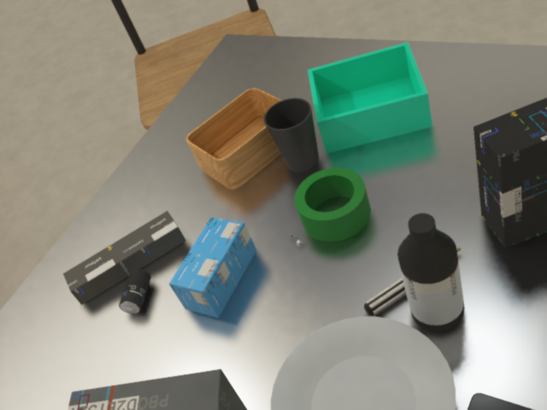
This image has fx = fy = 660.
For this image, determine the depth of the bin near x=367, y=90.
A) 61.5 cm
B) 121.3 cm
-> B
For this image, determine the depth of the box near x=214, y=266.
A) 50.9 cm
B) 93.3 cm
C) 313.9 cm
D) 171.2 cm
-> B
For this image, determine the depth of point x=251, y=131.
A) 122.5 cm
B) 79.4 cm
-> A
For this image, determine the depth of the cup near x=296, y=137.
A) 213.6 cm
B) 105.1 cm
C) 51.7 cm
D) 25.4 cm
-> B
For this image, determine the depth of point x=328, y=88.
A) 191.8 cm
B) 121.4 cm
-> B
